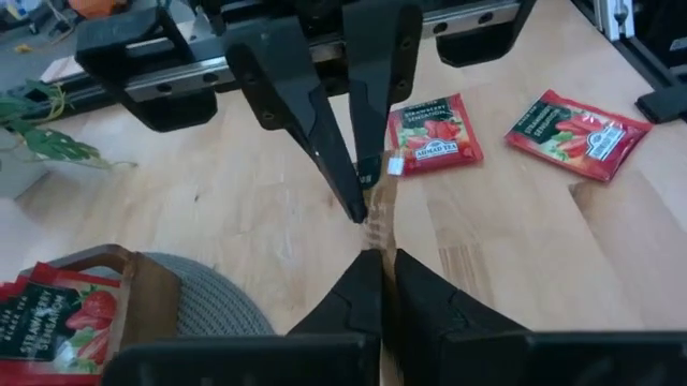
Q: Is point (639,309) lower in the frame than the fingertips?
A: Yes.
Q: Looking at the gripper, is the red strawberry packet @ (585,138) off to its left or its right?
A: Going by the photo, right.
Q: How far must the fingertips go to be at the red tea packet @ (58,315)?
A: 206mm from the fingertips.
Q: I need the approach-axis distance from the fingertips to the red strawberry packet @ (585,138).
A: Approximately 148mm.
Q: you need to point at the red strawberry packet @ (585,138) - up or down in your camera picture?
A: Up, in the camera frame.
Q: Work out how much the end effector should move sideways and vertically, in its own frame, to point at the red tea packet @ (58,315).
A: It's 178mm left and 78mm down in the gripper's frame.
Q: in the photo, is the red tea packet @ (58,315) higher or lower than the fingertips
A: In the photo, the red tea packet @ (58,315) appears lower than the fingertips.
